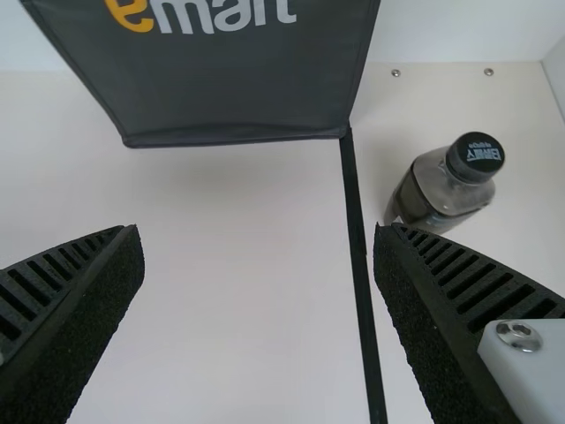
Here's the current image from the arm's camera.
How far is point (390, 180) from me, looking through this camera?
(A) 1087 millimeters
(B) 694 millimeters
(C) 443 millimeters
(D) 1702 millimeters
C
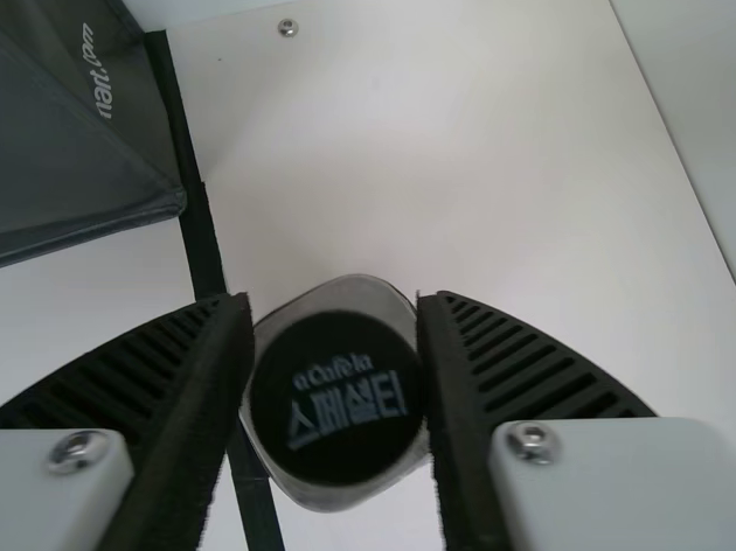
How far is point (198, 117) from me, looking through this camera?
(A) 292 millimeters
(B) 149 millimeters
A
